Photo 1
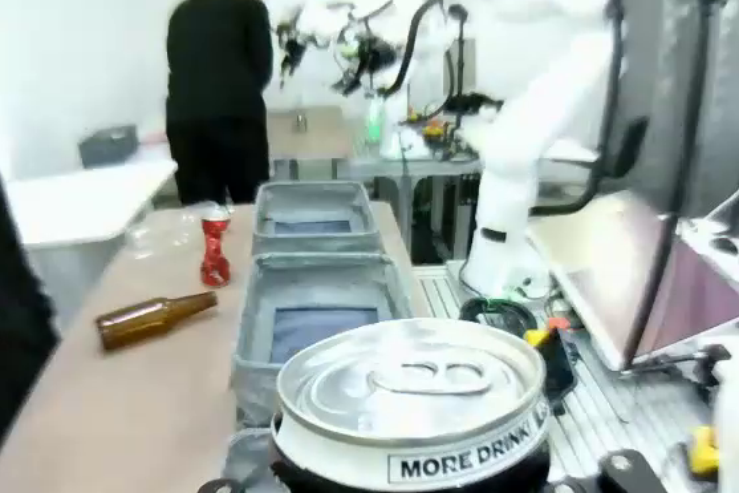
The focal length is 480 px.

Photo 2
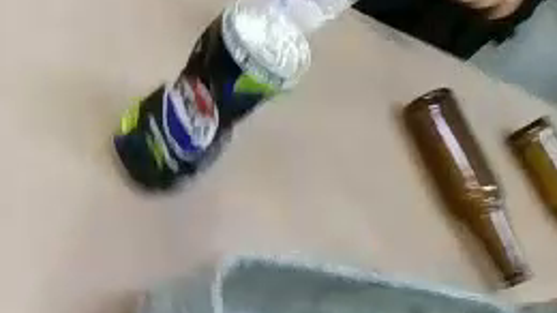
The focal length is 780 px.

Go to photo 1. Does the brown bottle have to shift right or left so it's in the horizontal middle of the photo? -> right
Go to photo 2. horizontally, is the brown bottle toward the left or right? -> right
